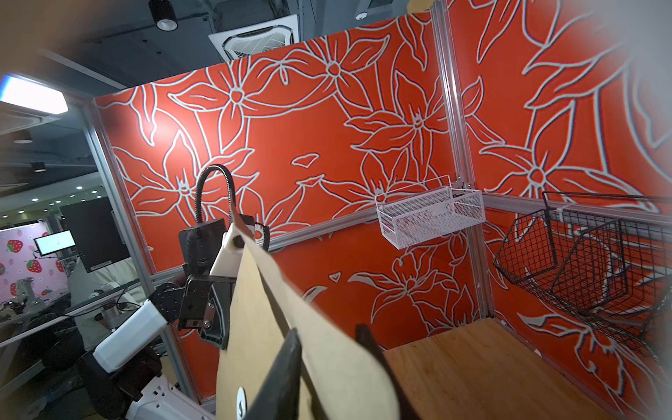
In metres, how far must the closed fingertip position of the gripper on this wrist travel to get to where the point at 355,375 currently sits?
0.03

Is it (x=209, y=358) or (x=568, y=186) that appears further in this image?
(x=209, y=358)

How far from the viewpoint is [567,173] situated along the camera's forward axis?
18.34 inches

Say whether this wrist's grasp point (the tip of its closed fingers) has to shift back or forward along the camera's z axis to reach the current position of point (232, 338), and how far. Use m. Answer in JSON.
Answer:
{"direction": "forward", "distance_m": 0.112}

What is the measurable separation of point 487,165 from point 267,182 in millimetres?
639

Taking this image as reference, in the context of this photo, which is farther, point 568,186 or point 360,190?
point 360,190

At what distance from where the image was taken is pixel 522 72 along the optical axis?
1.640 feet

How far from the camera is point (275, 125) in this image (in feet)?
2.27

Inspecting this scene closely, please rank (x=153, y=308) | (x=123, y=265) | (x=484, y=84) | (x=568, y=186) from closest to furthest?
(x=153, y=308)
(x=568, y=186)
(x=484, y=84)
(x=123, y=265)

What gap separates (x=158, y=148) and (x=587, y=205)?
101.3 centimetres

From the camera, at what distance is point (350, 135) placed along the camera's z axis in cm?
71.6

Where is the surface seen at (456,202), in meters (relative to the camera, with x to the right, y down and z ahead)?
(0.344, -0.007, 0.630)

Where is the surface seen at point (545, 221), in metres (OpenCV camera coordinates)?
(0.478, 0.034, 0.519)

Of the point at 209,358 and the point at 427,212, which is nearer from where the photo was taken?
the point at 427,212

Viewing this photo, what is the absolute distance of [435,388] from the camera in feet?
2.00

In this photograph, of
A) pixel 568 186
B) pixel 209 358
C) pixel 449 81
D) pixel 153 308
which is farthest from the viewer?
pixel 209 358

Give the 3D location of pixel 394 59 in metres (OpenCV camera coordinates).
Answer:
(0.195, -0.402, 0.697)

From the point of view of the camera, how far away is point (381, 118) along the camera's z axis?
717 mm

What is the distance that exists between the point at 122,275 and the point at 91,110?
0.54 metres

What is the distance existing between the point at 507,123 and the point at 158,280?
1.03m

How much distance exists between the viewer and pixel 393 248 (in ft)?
2.56

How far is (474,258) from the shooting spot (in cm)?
80.0

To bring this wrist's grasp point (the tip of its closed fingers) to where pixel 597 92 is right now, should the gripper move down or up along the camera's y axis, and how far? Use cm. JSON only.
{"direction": "up", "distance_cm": 22.3}

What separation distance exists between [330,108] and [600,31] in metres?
0.53

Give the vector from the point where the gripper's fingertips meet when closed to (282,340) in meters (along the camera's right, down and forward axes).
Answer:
(-0.022, 0.007, 0.011)

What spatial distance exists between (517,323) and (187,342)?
40.30 inches

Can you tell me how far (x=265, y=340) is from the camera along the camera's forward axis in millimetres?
126
